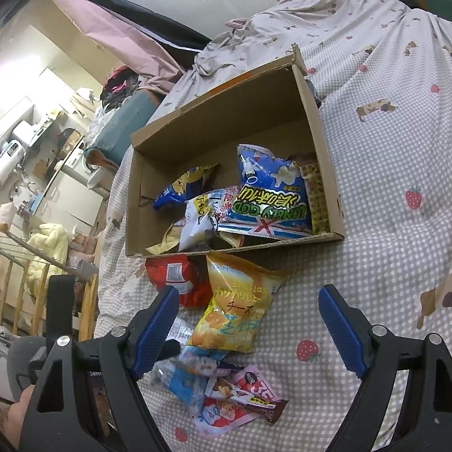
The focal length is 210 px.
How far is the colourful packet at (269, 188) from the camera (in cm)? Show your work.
Real size ≈ 8.8 cm
Edges: (263, 237), (274, 157)
Size in the image = √((274 - 263)² + (237 - 157)²) = 81 px
Depth = focal length · real size / size in the image = 210 · 8.8 / 81 = 22.8 cm
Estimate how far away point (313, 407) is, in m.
0.145
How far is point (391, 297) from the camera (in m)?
0.158
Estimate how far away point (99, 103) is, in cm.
80.5
